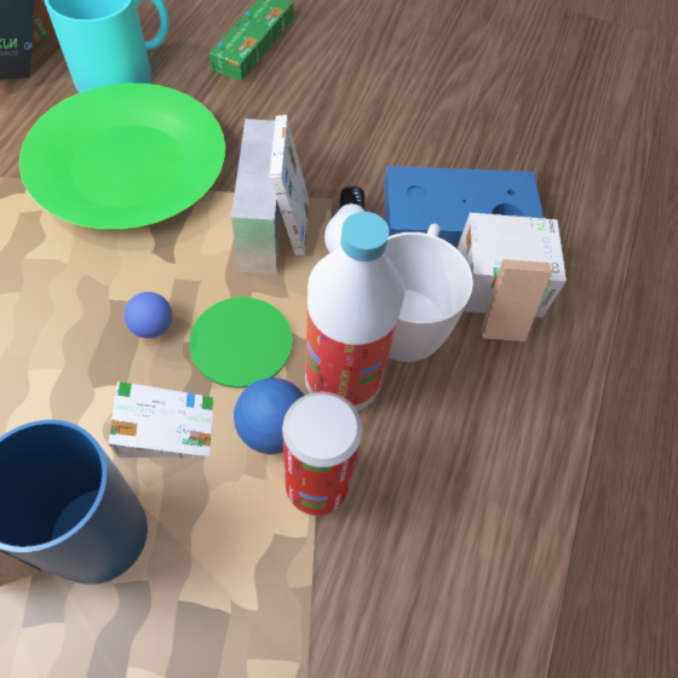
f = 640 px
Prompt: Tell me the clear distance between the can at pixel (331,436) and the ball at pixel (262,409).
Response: ~0.4 cm.

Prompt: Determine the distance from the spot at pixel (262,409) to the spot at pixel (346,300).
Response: ~12.6 cm.

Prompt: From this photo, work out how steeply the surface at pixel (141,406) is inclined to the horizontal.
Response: ~24 deg.

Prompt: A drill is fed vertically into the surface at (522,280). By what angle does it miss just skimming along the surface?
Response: ~17 deg.

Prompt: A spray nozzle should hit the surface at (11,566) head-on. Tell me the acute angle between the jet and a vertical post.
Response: ~90 deg.

